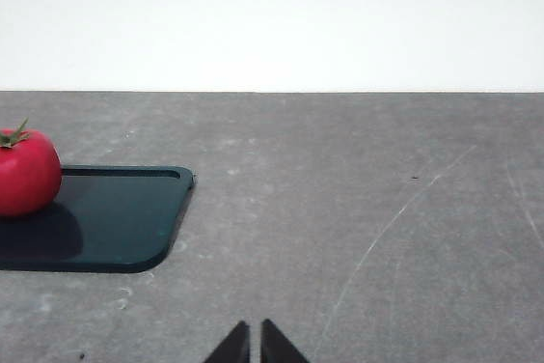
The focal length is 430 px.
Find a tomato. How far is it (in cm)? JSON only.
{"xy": [6, 171], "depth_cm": 34.5}
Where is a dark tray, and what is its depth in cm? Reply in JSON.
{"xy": [113, 217], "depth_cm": 38.0}
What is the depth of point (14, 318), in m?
0.29
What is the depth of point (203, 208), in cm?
39.6
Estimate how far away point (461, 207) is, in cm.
39.2
